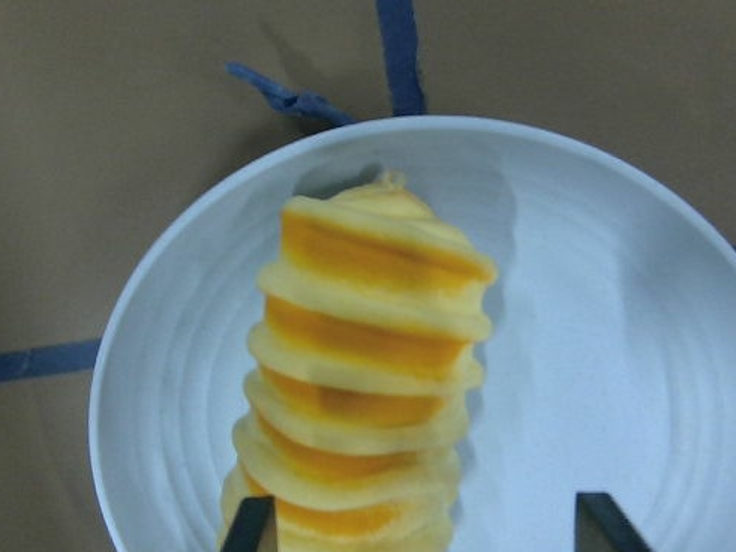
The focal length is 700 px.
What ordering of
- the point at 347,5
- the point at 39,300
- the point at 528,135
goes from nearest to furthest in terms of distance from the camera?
the point at 528,135
the point at 347,5
the point at 39,300

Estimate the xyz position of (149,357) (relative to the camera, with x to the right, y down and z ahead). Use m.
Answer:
(-0.065, 0.024, 0.206)

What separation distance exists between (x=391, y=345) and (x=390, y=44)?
8.5 centimetres

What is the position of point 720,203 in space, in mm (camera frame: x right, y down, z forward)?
(100, -21, 197)

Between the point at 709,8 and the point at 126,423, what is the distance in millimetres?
201

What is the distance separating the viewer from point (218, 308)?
21.1 cm

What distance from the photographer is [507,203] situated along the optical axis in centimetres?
19.7

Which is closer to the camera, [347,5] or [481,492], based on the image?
[347,5]

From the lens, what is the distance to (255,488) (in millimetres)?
192

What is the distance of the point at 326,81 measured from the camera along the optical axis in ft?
0.652

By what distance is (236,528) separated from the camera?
137 mm

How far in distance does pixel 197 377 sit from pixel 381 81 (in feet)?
0.350

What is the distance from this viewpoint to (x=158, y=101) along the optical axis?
0.672 ft

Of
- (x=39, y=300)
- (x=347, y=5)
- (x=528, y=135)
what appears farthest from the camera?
(x=39, y=300)

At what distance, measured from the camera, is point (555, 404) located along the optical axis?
21.6 cm

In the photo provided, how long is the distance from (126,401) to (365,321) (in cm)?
8.5

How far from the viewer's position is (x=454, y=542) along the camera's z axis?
23.2 cm

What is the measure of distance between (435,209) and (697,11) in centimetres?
8.6

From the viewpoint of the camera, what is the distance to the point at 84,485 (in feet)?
0.801

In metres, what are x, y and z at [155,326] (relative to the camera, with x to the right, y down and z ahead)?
(-0.061, 0.014, 0.201)

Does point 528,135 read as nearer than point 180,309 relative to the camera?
Yes

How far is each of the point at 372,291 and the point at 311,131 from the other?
0.060m

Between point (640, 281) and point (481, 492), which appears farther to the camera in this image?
point (481, 492)
